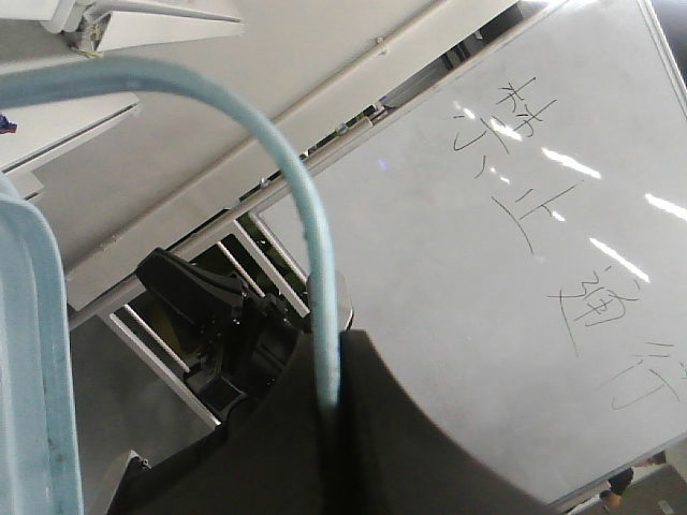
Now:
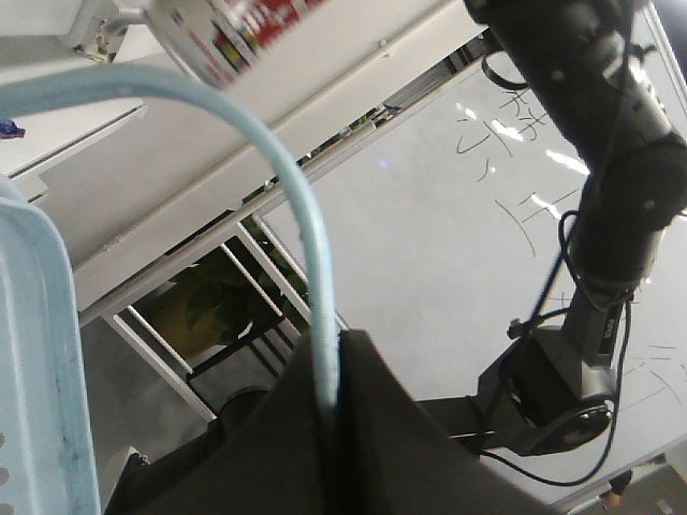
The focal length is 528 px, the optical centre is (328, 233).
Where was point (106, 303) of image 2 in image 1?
[103, 301]
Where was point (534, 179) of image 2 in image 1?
[530, 176]
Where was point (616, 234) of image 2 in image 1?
moved
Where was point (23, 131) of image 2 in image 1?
[14, 126]
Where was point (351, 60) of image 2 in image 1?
[348, 58]
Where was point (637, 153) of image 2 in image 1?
moved
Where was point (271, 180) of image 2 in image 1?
[268, 178]
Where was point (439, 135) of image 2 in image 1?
[436, 132]
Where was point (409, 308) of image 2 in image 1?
[407, 306]
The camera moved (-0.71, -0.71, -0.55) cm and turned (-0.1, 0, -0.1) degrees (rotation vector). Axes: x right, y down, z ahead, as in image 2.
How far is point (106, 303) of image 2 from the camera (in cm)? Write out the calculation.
Same point in image 1: (103, 301)
Lens distortion: small
Without the rotation = (103, 301) rotated by (0.1, 0, 0.1) degrees = (103, 300)
Parallax in x = 103 - 106 = -3 px, too small to triangulate
Depth by eye: about 119.7 cm
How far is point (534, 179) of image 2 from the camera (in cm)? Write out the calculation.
Same point in image 1: (530, 176)
Lens distortion: small
Without the rotation = (530, 176) rotated by (0.1, 0, 0.1) degrees = (530, 175)
Parallax in x = 530 - 534 = -4 px, too small to triangulate
Depth by eye: about 110.0 cm
